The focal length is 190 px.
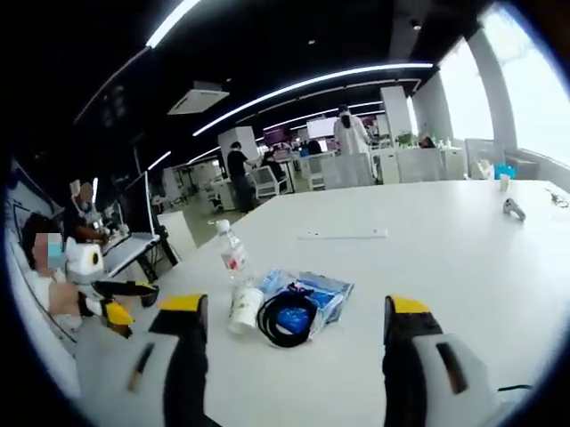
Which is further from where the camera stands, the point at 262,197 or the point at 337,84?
the point at 337,84

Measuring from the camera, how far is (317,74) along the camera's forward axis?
124.02 inches

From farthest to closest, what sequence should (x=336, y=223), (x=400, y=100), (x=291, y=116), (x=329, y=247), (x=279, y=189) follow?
(x=291, y=116) > (x=400, y=100) > (x=279, y=189) > (x=336, y=223) > (x=329, y=247)

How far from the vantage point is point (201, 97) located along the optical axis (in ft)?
8.09

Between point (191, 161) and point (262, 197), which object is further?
point (191, 161)

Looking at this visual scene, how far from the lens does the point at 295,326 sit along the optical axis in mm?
294

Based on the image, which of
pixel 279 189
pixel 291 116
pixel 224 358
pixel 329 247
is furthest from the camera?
pixel 291 116

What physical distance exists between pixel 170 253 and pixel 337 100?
5.90 m

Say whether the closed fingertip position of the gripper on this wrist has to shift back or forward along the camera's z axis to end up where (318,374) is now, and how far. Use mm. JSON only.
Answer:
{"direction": "forward", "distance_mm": 73}

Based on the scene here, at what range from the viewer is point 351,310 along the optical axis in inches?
12.16

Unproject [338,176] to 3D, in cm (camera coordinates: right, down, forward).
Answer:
(42.0, -36.4, 166.0)

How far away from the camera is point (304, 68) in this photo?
9.575 ft

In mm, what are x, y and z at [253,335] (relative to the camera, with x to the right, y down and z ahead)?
(-75, 227, 296)

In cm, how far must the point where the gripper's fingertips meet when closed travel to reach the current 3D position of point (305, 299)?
22.3

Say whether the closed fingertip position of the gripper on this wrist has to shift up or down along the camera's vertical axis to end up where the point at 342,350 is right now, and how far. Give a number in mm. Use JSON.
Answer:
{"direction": "down", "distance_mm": 158}

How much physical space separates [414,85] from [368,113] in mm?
1933

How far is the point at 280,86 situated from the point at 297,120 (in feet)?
6.41

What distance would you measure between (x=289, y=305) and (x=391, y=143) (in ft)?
18.60

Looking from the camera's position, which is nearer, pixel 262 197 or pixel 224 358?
pixel 224 358

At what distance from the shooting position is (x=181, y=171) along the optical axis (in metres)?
5.15

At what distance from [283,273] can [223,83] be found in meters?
3.62

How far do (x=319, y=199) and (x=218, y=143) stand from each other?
5607mm

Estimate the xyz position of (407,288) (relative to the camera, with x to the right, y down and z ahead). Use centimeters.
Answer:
(23.2, 14.8, 30.8)

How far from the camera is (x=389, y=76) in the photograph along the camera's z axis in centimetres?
344.5

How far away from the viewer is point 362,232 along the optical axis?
57.1 cm

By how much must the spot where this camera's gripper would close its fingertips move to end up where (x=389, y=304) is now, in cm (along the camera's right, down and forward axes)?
(4.7, -0.2, -3.4)

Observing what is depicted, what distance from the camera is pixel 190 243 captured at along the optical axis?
200.2cm
